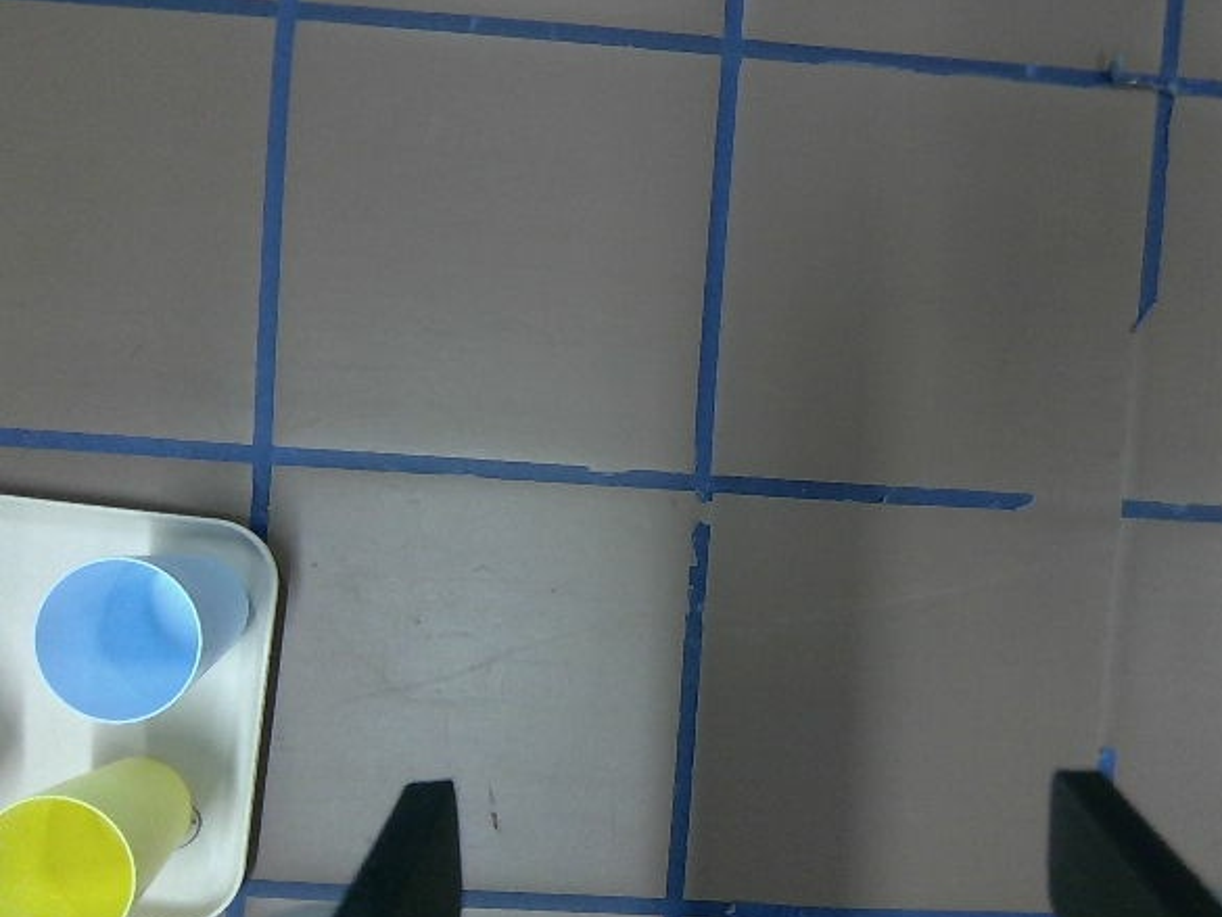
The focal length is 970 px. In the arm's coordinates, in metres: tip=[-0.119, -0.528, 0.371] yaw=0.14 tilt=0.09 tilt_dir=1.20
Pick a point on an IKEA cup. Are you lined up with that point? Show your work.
IKEA cup: at (132, 627)
Going straight down, the gripper lands at: (668, 532)
Offset right in the picture ≈ -0.264 m
Offset up in the picture ≈ -0.038 m
Picture right, in the arm's axes = (cos(yaw), sin(yaw)) = (cos(0.14), sin(0.14)) = (0.990, 0.140)
Picture up, in the arm's axes = (-sin(yaw), cos(yaw)) = (-0.140, 0.990)
Move = offset right · picture right + offset up · picture up = -0.264 · (0.990, 0.140) + (-0.038) · (-0.140, 0.990) = (-0.256, -0.075) m
Goal = tip + move = (-0.119, -0.528) + (-0.256, -0.075) = (-0.375, -0.603) m
Distance to move = √((-0.256)² + (-0.075)²) = 0.267 m
Lined up (within 0.02 m)? 0.267 ≥ 0.02, so no
